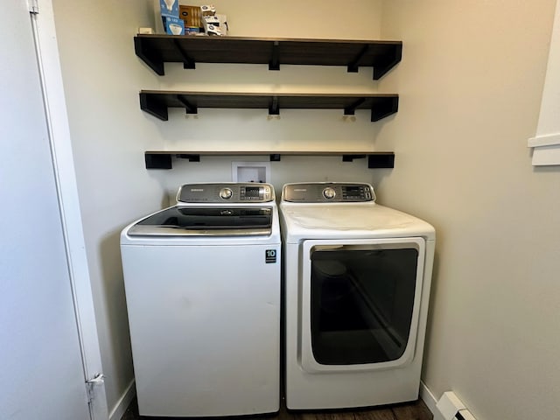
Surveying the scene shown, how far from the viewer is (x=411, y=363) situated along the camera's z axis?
1.19 metres

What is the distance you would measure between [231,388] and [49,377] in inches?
27.4

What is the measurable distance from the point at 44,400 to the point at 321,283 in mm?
1059

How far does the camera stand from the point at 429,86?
3.91 feet

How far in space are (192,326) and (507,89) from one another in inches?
59.3

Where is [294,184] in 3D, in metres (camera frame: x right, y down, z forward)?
(0.10, -0.18, 1.66)

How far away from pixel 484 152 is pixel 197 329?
4.51ft

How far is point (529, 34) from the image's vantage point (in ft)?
2.41

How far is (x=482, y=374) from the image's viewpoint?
3.04 ft

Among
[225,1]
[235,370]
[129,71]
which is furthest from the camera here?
[225,1]

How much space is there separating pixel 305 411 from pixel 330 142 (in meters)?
1.71

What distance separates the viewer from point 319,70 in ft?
5.85

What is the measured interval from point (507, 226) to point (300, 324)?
88 cm

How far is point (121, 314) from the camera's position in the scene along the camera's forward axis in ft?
3.97

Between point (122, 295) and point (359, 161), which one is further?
point (359, 161)

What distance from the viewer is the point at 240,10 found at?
5.49ft

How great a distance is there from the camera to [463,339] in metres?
1.02

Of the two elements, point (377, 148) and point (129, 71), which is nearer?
point (129, 71)

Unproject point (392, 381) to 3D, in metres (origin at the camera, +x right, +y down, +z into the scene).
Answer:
(0.56, 0.86, 1.20)

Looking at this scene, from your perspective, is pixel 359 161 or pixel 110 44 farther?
pixel 359 161

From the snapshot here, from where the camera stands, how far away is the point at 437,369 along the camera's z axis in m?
1.17

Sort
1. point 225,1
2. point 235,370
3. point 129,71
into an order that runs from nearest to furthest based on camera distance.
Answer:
point 235,370 < point 129,71 < point 225,1

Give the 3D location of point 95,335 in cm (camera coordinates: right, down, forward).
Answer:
(-77, 53, 100)
